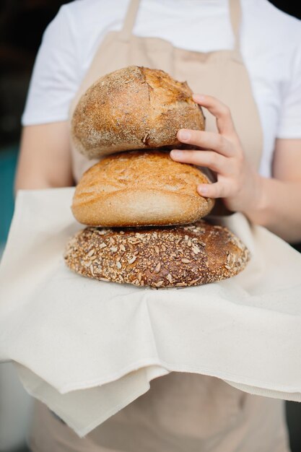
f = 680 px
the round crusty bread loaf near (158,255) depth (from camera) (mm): 867
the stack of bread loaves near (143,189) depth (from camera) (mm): 850
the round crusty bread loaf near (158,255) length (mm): 239
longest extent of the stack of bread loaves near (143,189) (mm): 282
